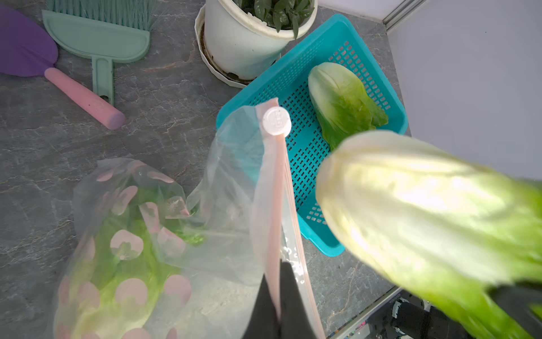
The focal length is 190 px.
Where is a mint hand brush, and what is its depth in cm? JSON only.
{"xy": [99, 38], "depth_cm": 27.7}
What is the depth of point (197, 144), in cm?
32.3
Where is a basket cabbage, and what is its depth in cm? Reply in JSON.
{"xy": [342, 102], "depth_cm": 34.9}
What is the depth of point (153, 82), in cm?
30.6
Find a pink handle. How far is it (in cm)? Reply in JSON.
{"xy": [85, 98], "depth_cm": 24.1}
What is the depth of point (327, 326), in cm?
38.3
